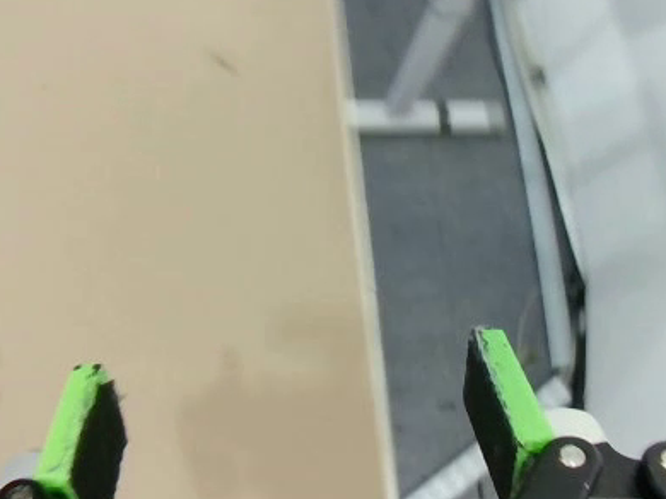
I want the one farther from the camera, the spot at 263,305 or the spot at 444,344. The spot at 444,344
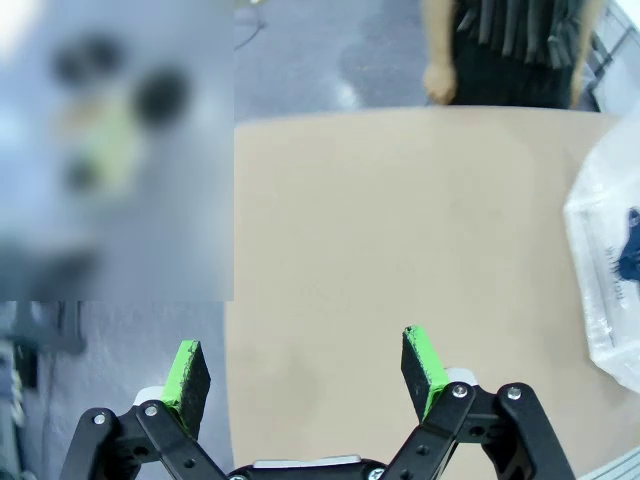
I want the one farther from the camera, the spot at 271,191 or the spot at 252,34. The spot at 252,34
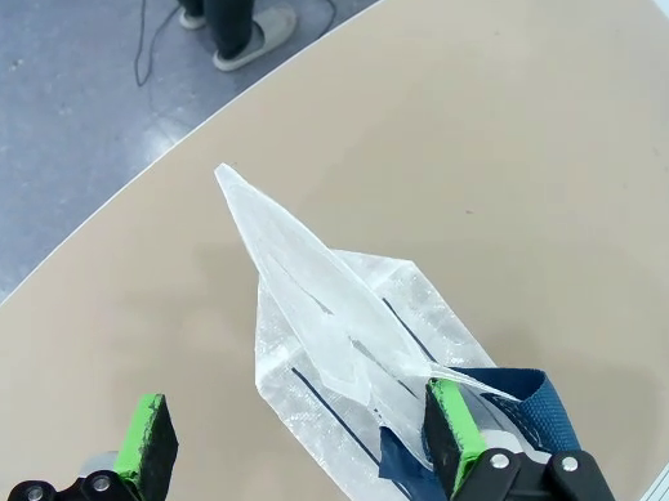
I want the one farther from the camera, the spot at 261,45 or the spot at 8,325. The spot at 261,45
